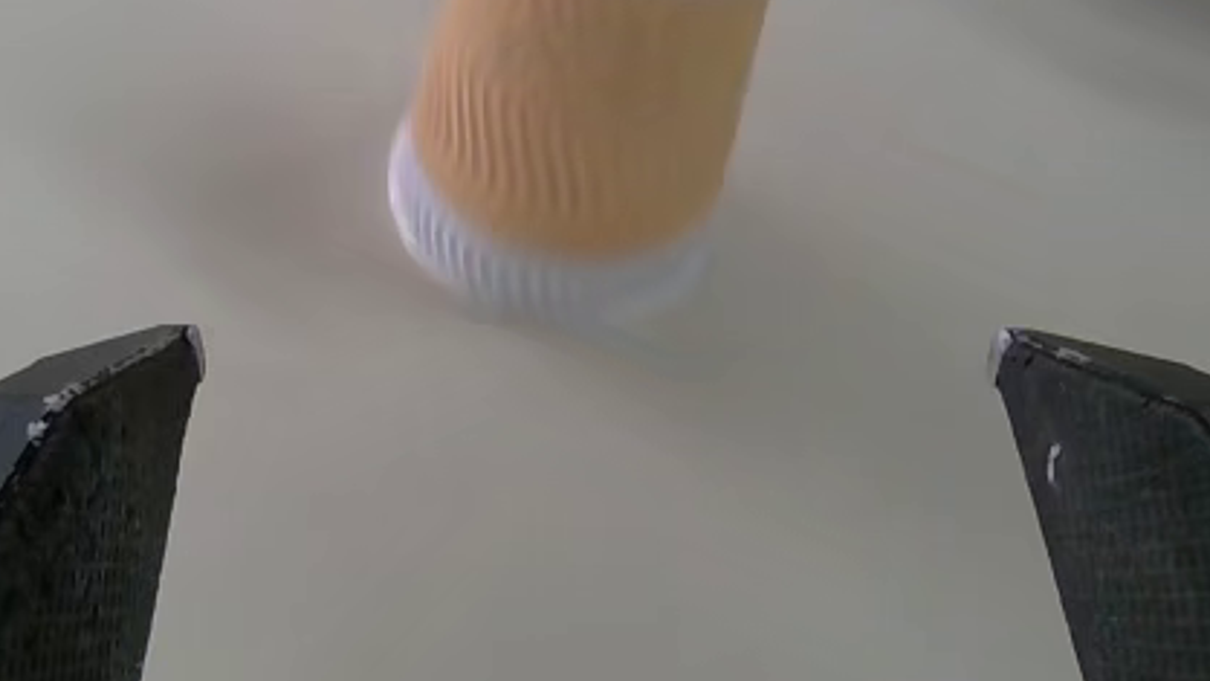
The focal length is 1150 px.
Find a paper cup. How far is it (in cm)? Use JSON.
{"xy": [583, 50], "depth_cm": 19.7}
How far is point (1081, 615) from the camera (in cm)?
8.8
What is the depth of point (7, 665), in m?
0.065
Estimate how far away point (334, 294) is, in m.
0.235
